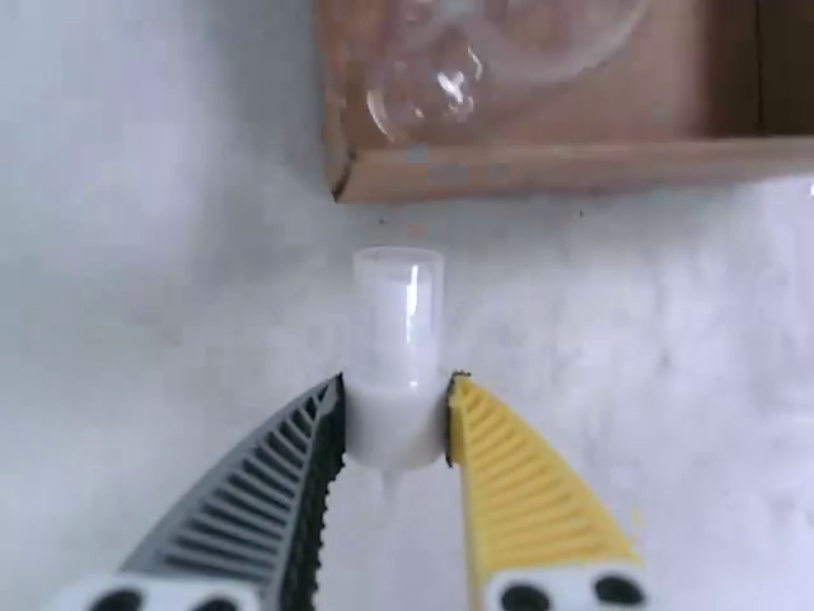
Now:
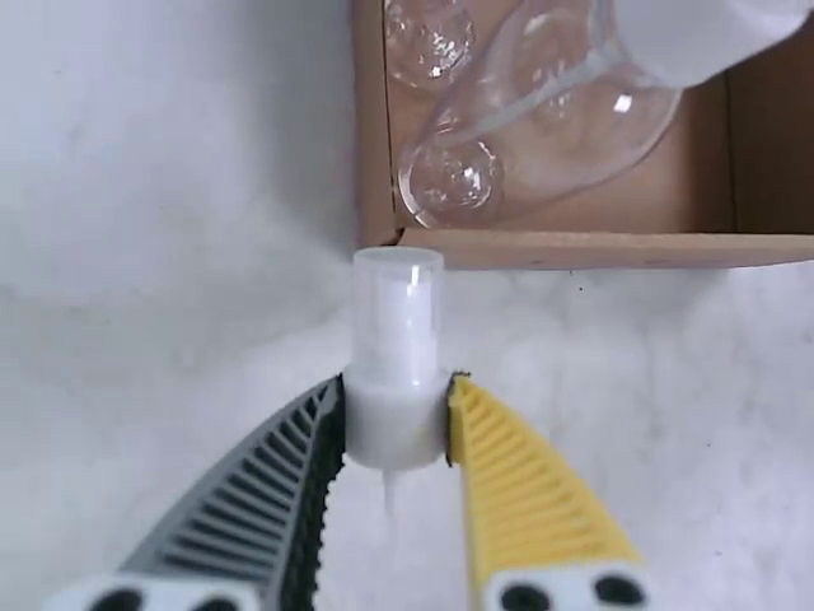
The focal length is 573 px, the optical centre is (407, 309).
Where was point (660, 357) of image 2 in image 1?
[673, 280]
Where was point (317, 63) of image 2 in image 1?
out of view
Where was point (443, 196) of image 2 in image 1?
[418, 110]
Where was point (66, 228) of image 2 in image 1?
out of view
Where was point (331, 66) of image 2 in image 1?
out of view
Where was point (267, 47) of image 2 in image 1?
out of view
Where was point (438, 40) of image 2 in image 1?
out of view
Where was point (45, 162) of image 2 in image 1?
out of view
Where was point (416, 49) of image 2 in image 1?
out of view
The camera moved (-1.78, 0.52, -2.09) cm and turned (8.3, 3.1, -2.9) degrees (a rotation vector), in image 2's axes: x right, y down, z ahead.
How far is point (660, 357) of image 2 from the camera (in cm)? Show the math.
In image 1: (673, 280)
Lens distortion: small
Corrected for the turn = (673, 280) rotated by (-8.3, -3.1, 2.9) degrees = (636, 375)
Parallax in x = 636 - 660 = -24 px
Pixels from centre = 636 - 407 = 229 px
Depth = (focal length * move right - pixels from centre * move ahead) / parallax = (573 * (-1.78) - 229 * (-2.09)) / (-24) = (-1019.94 - (-478.61)) / (-24) = -541.33 / (-24) = 22.6 cm
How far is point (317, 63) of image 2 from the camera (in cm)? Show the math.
In image 1: out of view, so can't triangulate
Depth: about 21.0 cm
